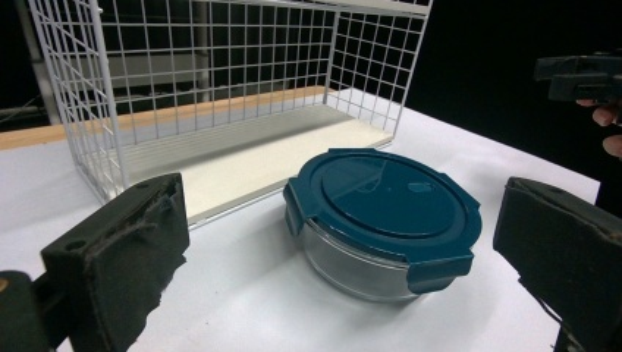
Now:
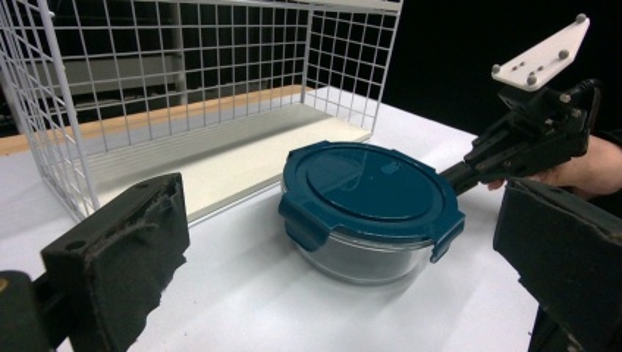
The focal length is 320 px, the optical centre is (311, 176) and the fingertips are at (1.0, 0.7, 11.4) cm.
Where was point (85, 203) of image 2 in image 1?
[117, 191]
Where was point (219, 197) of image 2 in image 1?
[237, 194]
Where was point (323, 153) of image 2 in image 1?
[341, 159]
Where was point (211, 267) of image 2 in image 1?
[220, 266]
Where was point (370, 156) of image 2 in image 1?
[390, 166]
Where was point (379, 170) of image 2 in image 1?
[398, 182]
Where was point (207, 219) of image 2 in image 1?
[225, 215]
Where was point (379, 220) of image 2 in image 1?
[390, 235]
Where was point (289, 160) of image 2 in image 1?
[306, 164]
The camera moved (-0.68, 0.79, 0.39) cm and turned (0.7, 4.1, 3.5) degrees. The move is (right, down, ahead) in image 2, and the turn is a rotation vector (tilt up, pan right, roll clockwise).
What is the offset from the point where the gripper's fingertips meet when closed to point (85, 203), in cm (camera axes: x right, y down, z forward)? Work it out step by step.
In image 1: (117, 191)
Lens distortion: small
Without the rotation = (117, 191) rotated by (-0.7, -4.1, -3.5) degrees = (86, 209)
Parallax in y = 209 - 203 = 6 px, too small to triangulate
Depth by eye ≈ 25.6 cm
Right of the camera ≈ -18.3 cm
Down from the camera ≈ 2.2 cm
From the fingertips = (right, down, depth) - fingertips = (-18.3, 2.2, 25.6) - (1.0, 0.7, 11.4) = (-19.3, 1.5, 14.2) cm
Between the fingers? no
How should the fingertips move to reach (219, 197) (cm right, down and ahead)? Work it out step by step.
In image 1: (237, 194)
Lens distortion: small
Without the rotation = (237, 194) rotated by (-0.7, -4.1, -3.5) degrees = (214, 204)
Parallax in y = 204 - 197 = 7 px, too small to triangulate
Depth by eye ≈ 31.7 cm
Right of the camera = (x - centre x) × depth / focal length = (219 - 311) × 31.7 / 320 = -9.1 cm
Down from the camera = (y - centre y) × depth / focal length = (197 - 176) × 31.7 / 320 = 2.1 cm
From the fingertips = (right, down, depth) - fingertips = (-9.1, 2.1, 31.7) - (1.0, 0.7, 11.4) = (-10.1, 1.4, 20.3) cm
Between the fingers? no
